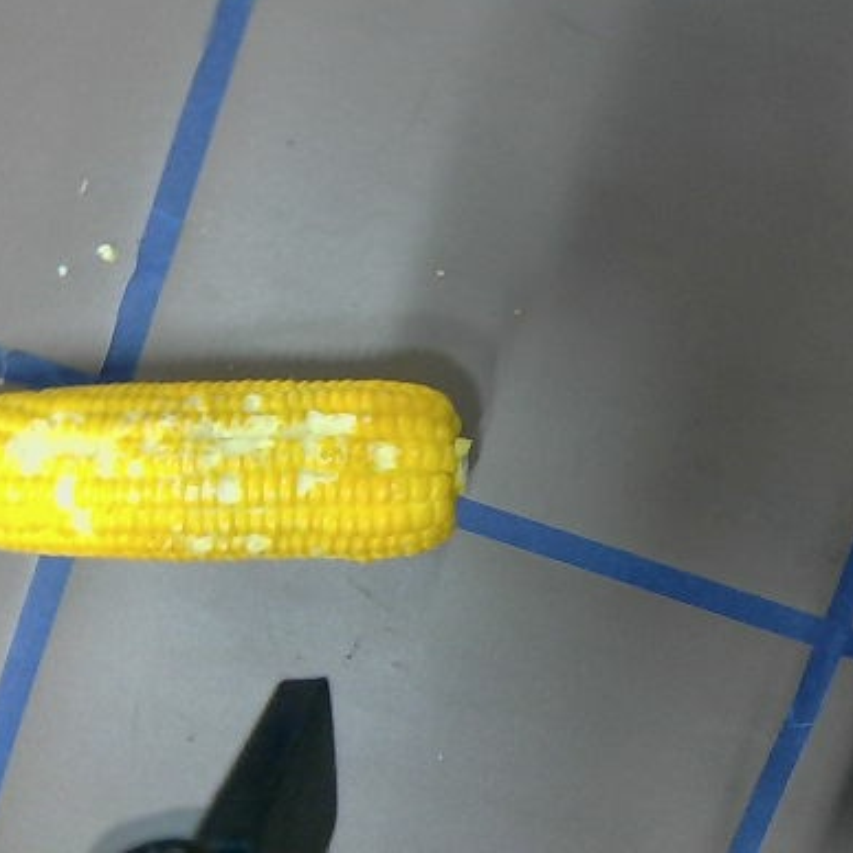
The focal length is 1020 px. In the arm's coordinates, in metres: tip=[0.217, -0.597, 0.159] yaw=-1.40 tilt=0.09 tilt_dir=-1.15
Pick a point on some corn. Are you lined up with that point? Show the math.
Corn: at (179, 469)
Spot straight below the gripper: (556, 464)
Error right in the picture ≈ -0.103 m
Error up in the picture ≈ 0.014 m
Picture right, in the arm's axes = (cos(yaw), sin(yaw)) = (cos(-1.40), sin(-1.40)) = (0.170, -0.985)
Picture up, in the arm's axes = (-sin(yaw), cos(yaw)) = (0.985, 0.170)
Move = error right · picture right + error up · picture up = -0.103 · (0.170, -0.985) + 0.014 · (0.985, 0.170) = (-0.004, 0.104) m
Goal = tip + move = (0.217, -0.597) + (-0.004, 0.104) = (0.213, -0.493) m
Length of the move = √((-0.004)² + 0.104²) = 0.104 m
Lined up (within 0.02 m)? 0.104 ≥ 0.02, so no
